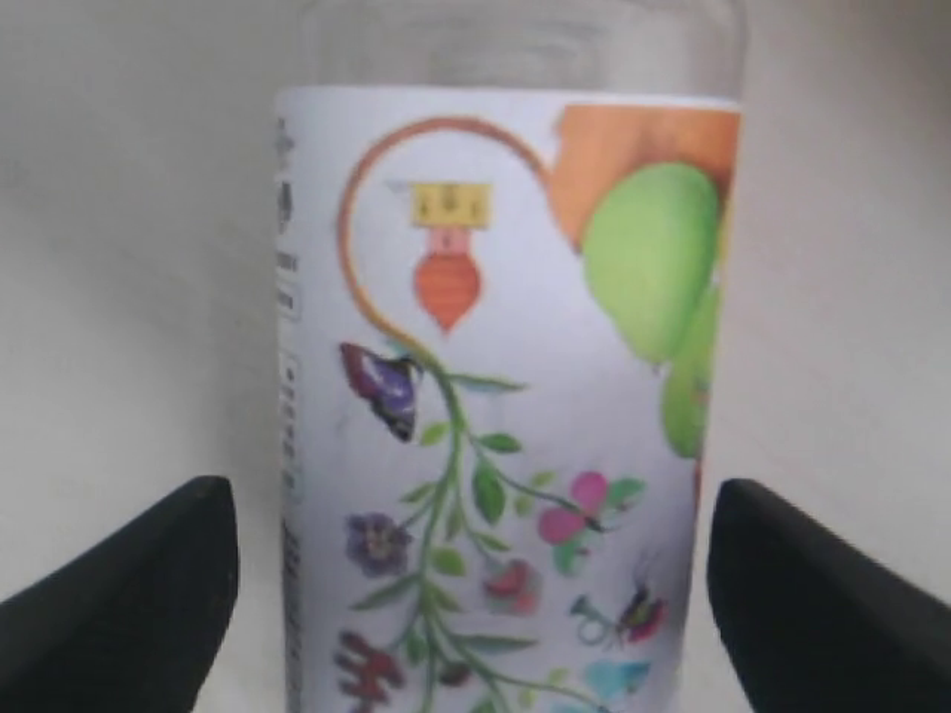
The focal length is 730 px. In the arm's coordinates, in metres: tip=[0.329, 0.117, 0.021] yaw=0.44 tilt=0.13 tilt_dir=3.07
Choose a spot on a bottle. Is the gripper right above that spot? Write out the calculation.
Bottle: pixel (507, 174)
Where the gripper would land: (482, 532)
Error right in the image ~ 0.003 m
Error up in the image ~ 0.060 m
Image right, in the arm's axes = (cos(yaw), sin(yaw)) = (cos(0.44), sin(0.44)) = (0.905, 0.426)
Image up, in the arm's axes = (-sin(yaw), cos(yaw)) = (-0.426, 0.905)
Move = error right * image right + error up * image up = 0.003 * (0.905, 0.426) + 0.060 * (-0.426, 0.905) = (-0.023, 0.056) m
Target = tip + move = (0.329, 0.117) + (-0.023, 0.056) = (0.306, 0.173) m
Distance to move = sqrt((-0.023)**2 + 0.056**2) = 0.061 m
Lined up (within 0.02 m)? 0.061 >= 0.02, so no
